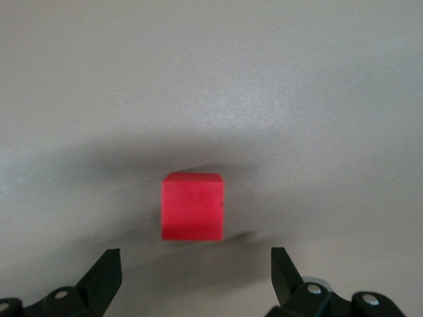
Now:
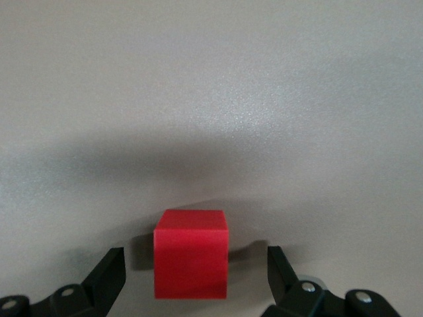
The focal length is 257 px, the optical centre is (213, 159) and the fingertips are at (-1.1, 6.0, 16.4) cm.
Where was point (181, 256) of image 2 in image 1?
[184, 203]
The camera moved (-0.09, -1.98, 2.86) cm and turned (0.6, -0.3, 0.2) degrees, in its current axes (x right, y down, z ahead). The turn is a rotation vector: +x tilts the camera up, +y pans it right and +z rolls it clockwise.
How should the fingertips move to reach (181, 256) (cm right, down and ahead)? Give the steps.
In image 1: (184, 203)
Lens distortion: small
Corrected for the turn = (184, 203) rotated by (-0.6, 0.3, -0.2) degrees = (185, 206)
Disparity in y = 206 - 256 = -50 px
Pixels from centre = 206 - 159 = 47 px
Depth = (focal length * move down - pixels from centre * move ahead) / disparity = (257 * (-1.98) - 47 * 2.86) / (-50) = (-508.86 - 134.42) / (-50) = -643.28 / (-50) = 12.9 cm
Right of the camera = (x - centre x) * depth / focal length = (181 - 213) * 12.9 / 257 = -1.6 cm
Down from the camera = (y - centre y) * depth / focal length = (256 - 159) * 12.9 / 257 = 4.9 cm
Offset = (right, down, depth) - fingertips = (-1.6, 4.9, 12.9) - (-1.1, 6.0, 16.4) = (-0.5, -1.1, -3.5) cm
Would the fingertips close on that exact spot? maybe
